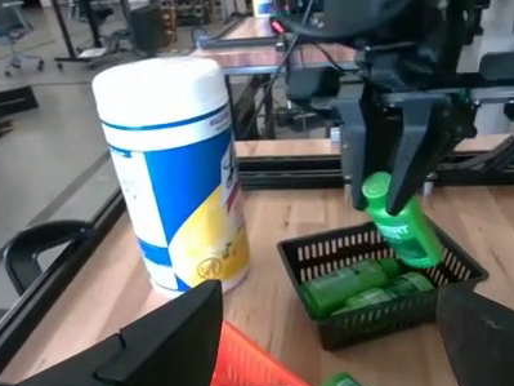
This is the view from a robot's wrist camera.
Q1. Looking at this frame, should the TCP go left to align with the small green plastic bottle near [402, 231]?
A1. No

Q2. The yellow label near [206, 243] is to the right of the end effector, true?
A2. No

Q3. With 100 mm more along my pointing direction, would I still be short of the yellow label near [206, 243]?
A3. Yes

Q4. find the forward offset of the small green plastic bottle near [402, 231] from the fingertips along the approach axis
(in millimeters) Leave out the unit.
A4. 179

